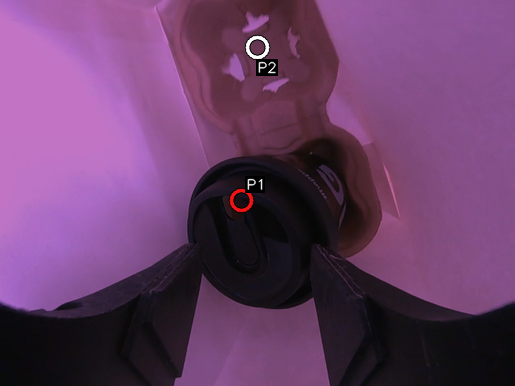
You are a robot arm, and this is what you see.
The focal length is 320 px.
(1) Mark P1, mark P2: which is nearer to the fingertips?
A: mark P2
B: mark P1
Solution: B
